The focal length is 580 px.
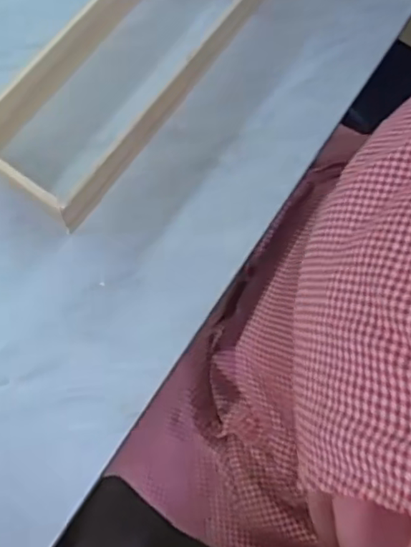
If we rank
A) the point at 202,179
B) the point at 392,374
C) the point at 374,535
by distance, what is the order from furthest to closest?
1. the point at 202,179
2. the point at 374,535
3. the point at 392,374

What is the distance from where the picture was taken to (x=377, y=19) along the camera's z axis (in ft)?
1.683

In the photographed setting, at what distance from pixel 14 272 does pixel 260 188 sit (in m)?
0.205

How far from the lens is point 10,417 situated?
0.427 metres

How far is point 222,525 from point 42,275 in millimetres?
240

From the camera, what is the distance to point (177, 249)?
46.0cm

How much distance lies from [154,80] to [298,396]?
33.0cm

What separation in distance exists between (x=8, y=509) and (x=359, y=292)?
29.3 centimetres

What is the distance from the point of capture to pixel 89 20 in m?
0.435

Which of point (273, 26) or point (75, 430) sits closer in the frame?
point (75, 430)

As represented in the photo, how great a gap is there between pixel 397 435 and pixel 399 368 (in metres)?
0.022

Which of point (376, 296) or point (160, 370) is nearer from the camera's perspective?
point (376, 296)

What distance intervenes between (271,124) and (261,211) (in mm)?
78

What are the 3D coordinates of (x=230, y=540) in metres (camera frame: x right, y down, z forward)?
(0.018, 0.198, 0.501)

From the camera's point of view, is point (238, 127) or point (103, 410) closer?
point (103, 410)

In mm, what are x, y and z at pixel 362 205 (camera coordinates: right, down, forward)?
(76, -34, 283)

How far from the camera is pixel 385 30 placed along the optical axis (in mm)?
513

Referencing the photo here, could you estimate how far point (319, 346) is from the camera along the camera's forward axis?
0.274 metres

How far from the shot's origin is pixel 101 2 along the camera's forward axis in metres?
0.436

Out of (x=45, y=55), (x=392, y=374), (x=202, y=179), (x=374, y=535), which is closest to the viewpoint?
(x=392, y=374)

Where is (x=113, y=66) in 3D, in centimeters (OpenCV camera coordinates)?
(-8.1, -18.1, 47.6)

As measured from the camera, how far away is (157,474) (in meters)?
0.540

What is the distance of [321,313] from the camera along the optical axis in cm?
27.7
